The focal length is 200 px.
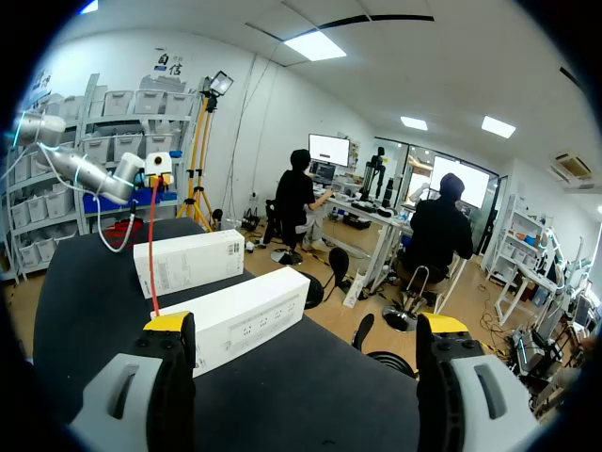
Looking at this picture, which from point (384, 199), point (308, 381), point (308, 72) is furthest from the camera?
point (384, 199)

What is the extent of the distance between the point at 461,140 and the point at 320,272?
4.34 metres

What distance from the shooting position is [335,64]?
2115mm

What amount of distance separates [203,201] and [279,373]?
2.58 meters

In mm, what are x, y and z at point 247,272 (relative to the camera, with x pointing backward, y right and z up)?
(-524, -161, -116)

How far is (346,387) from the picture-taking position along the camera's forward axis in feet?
0.83

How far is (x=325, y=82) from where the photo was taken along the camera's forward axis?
2.88 meters

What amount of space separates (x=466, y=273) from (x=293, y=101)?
4.32 metres

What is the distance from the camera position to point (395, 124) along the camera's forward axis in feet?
14.02

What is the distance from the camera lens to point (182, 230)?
667mm

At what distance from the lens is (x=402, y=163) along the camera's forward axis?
511.2 centimetres

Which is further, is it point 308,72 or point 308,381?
point 308,72

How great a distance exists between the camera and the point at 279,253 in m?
2.27

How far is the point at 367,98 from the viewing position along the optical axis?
317.7 centimetres

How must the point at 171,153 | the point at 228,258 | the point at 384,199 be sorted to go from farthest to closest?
1. the point at 384,199
2. the point at 171,153
3. the point at 228,258

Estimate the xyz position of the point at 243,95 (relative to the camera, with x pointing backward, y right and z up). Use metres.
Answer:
(-2.185, -0.873, 1.868)

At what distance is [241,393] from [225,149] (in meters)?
2.71

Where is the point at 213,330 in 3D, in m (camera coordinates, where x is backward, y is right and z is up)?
(-0.219, -0.124, -0.134)

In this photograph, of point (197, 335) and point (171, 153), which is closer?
point (197, 335)

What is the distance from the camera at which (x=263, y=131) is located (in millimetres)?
2717

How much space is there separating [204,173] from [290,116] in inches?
69.22

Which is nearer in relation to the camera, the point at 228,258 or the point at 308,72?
the point at 228,258

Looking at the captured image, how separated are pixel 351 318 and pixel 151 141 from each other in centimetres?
229.4
